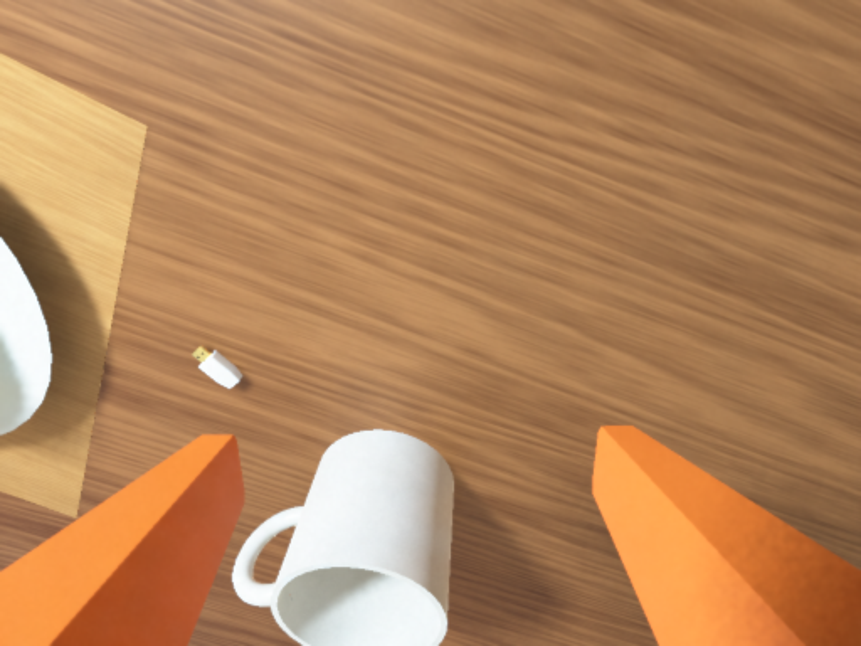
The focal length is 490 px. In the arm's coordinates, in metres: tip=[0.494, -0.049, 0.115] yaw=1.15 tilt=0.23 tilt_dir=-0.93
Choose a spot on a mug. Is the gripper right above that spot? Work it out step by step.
Mug: at (369, 525)
Going straight down, the gripper lands at: (447, 254)
Offset right in the image ≈ -0.031 m
Offset up in the image ≈ -0.107 m
Image right, in the arm's axes = (cos(yaw), sin(yaw)) = (cos(1.15), sin(1.15)) = (0.408, 0.913)
Image up, in the arm's axes = (-sin(yaw), cos(yaw)) = (-0.913, 0.408)
Move = offset right × image right + offset up × image up = -0.031 × (0.408, 0.913) + (-0.107) × (-0.913, 0.408) = (0.085, -0.072) m
New position = tip + move = (0.494, -0.049) + (0.085, -0.072) = (0.579, -0.121) m
Length of the move = √(0.085² + (-0.072)²) = 0.111 m
Lined up (within 0.02 m)? 0.111 ≥ 0.02, so no
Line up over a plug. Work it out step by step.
Plug: at (217, 367)
Going straight down, the gripper lands at: (447, 254)
Offset right in the image ≈ -0.117 m
Offset up in the image ≈ -0.063 m
Image right, in the arm's axes = (cos(yaw), sin(yaw)) = (cos(1.15), sin(1.15)) = (0.408, 0.913)
Image up, in the arm's axes = (-sin(yaw), cos(yaw)) = (-0.913, 0.408)
Move = offset right × image right + offset up × image up = -0.117 × (0.408, 0.913) + (-0.063) × (-0.913, 0.408) = (0.010, -0.133) m
New position = tip + move = (0.494, -0.049) + (0.010, -0.133) = (0.504, -0.182) m
Length of the move = √(0.010² + (-0.133)²) = 0.133 m
Lined up already (within 0.02 m)? 0.133 ≥ 0.02, so no
